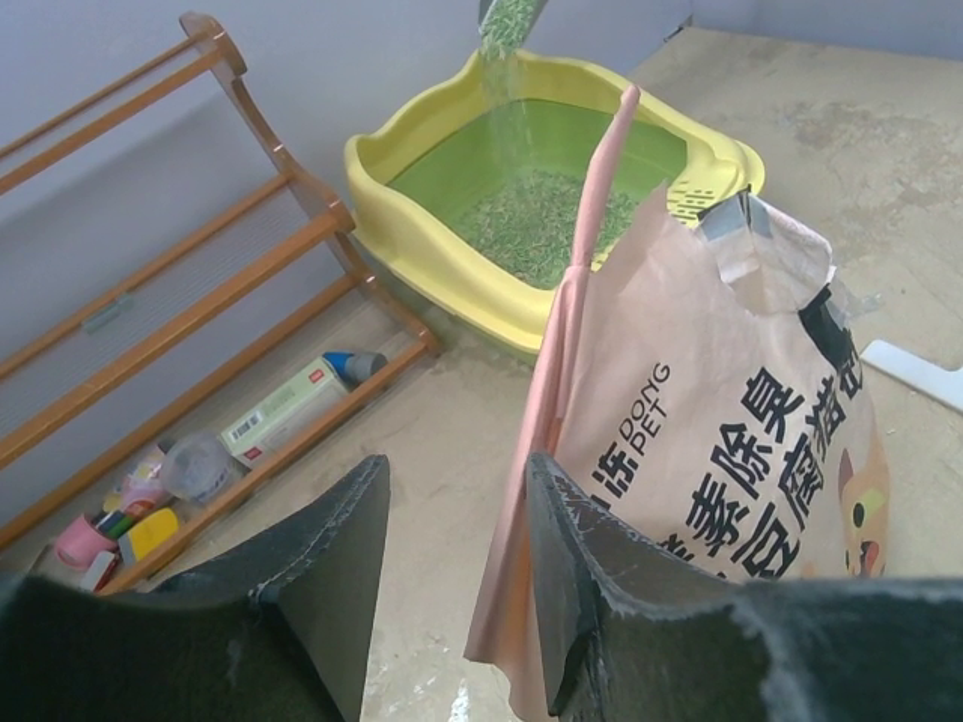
[request] How far forward is the bag seen at [719, 424], measured from the fingertips along where the gripper points, in centimetres?
[reply] 4.1 cm
[request] Find the left/right offset of the bag seen at [719, 424] relative to the tips of the gripper. Give it in centimetres.
[reply] right 8.9 cm
